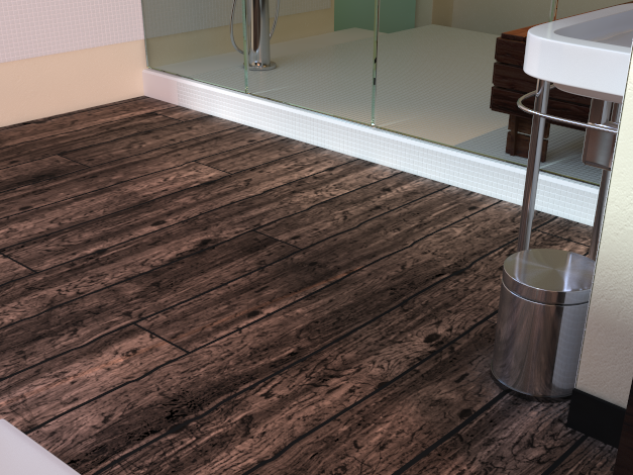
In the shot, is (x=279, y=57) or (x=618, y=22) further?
(x=279, y=57)

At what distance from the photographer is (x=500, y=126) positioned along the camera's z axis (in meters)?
2.94

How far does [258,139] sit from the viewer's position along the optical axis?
3.61m

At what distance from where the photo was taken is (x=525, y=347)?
188 centimetres

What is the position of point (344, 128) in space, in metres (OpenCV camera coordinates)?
(0.11, -0.41, 3.40)

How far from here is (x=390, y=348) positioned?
7.01ft

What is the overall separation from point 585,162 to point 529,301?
48cm

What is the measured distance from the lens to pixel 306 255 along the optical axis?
8.56 ft

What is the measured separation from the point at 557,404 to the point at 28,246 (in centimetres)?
159

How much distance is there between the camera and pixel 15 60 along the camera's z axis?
145 inches

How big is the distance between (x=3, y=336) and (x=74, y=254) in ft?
1.52

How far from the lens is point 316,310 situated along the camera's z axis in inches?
90.7

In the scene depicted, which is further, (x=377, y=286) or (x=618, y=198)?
(x=377, y=286)

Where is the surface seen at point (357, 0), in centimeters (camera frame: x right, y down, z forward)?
(15, -85, 319)

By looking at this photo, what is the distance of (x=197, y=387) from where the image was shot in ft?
6.54

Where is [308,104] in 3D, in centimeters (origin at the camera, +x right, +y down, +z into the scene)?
(-3, -52, 353)

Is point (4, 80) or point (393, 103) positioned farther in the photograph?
point (4, 80)

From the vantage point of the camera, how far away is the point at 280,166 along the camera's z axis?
332 centimetres

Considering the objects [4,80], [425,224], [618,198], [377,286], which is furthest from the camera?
[4,80]

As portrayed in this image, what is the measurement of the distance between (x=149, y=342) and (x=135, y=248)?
549mm

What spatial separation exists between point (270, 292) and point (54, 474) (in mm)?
1698

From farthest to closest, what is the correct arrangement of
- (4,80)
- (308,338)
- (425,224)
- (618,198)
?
(4,80)
(425,224)
(308,338)
(618,198)

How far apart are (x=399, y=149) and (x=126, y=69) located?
4.94 feet
